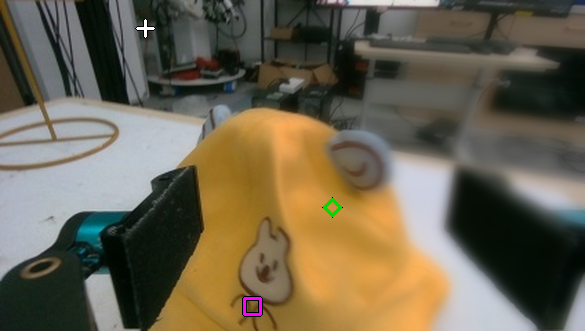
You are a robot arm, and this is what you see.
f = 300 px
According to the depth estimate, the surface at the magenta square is 0.15 m from the camera.
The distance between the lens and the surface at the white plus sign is 2.74 m.
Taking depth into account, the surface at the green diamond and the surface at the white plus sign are 3.17 m apart.
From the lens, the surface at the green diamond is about 0.18 m away.
